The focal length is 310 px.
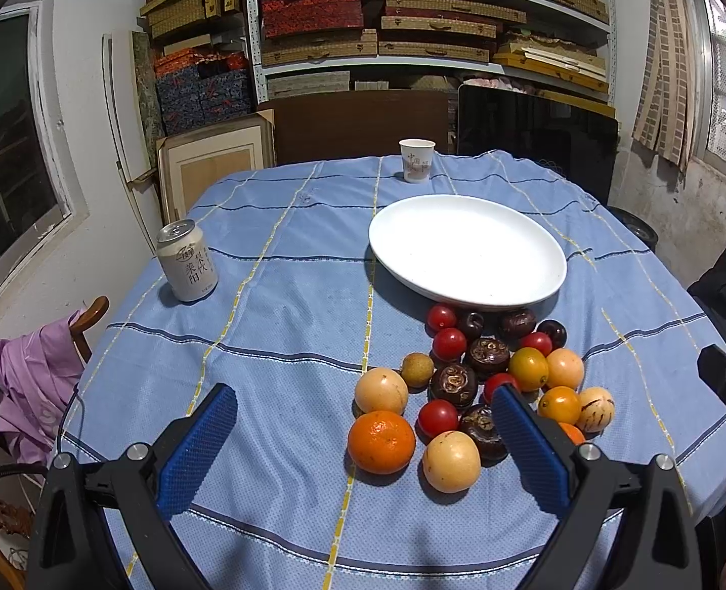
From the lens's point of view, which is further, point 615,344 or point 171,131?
point 171,131

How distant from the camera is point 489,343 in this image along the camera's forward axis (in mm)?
257

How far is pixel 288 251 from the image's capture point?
1.388 feet

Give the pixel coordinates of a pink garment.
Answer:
(13,387)

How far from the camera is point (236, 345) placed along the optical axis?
294mm

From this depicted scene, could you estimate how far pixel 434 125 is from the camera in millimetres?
1286

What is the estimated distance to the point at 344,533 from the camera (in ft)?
0.523

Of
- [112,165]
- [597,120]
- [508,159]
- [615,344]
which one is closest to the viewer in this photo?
[615,344]

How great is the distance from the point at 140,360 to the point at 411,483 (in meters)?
0.296

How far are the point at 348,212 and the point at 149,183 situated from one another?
1.420m

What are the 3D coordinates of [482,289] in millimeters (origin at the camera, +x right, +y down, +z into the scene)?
(134, -6, 333)

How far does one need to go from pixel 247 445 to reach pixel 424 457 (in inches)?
5.24

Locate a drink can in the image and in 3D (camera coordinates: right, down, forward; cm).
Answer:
(186,260), at (-20.2, -4.0, 31.5)

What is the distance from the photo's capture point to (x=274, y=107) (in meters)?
1.223

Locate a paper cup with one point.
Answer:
[416,161]

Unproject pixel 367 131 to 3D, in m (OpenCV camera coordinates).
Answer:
(0.019, -0.758, 1.302)

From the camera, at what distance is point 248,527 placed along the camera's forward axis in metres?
0.156

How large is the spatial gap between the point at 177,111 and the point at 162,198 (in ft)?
1.607

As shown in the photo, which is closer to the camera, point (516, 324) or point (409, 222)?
point (516, 324)

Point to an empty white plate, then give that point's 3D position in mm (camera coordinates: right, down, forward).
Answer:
(469, 250), at (141, -59, 395)

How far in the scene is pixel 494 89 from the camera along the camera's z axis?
1.088 meters
